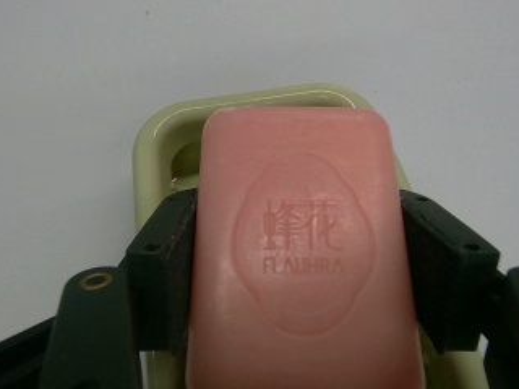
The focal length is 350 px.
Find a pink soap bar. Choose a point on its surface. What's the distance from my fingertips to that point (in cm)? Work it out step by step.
Where the fingertips would meet: at (286, 218), depth ≈ 11.4 cm
Pink soap bar: at (302, 321), depth ≈ 7.3 cm
Forward = object depth - fingertip depth = 7.3 - 11.4 = -4.1 cm
Right of the fingertips ≈ 0.0 cm
Down from the fingertips ≈ 1.9 cm
Distance = √(forward² + right² + down²) = √((-4.1)² + 0.0² + 1.9²) = 4.5 cm
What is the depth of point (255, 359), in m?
0.071
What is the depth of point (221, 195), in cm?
8.3
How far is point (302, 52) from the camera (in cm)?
17.7
